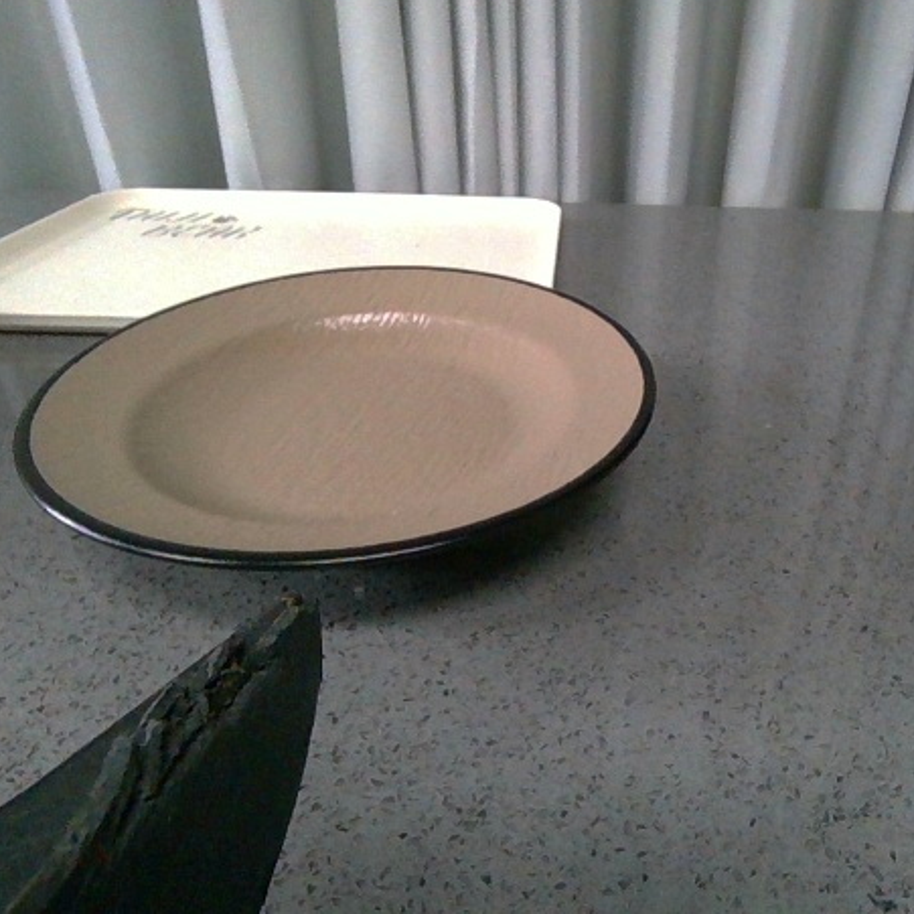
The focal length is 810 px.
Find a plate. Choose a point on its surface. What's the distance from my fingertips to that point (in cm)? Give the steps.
Where the fingertips would meet: at (629, 618), depth ~ 10.0 cm
Plate: at (347, 416), depth ~ 33.5 cm
Forward = object depth - fingertip depth = 33.5 - 10.0 = 23.5 cm
Right of the fingertips ~ -9.9 cm
Down from the fingertips ~ -3.1 cm
Distance = sqrt(forward**2 + right**2 + down**2) = sqrt(23.5**2 + (-9.9)**2 + (-3.1)**2) = 25.7 cm
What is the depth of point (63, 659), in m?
0.242
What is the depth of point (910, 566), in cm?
29.0
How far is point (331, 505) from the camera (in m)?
0.290
